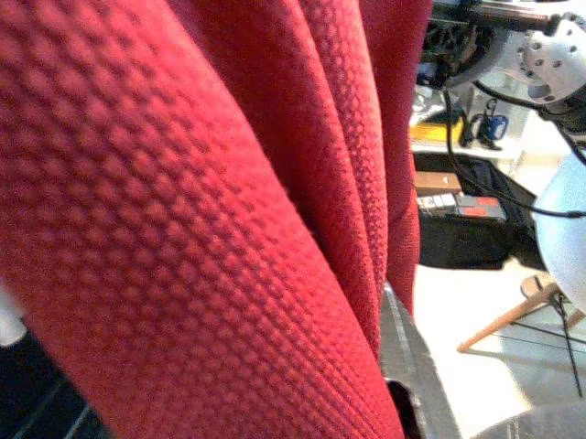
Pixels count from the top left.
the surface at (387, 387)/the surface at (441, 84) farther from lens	surface at (441, 84)
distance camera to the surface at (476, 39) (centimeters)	21.3
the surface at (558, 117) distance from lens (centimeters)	31.8
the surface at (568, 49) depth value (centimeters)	27.7
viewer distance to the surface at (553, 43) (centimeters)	27.4
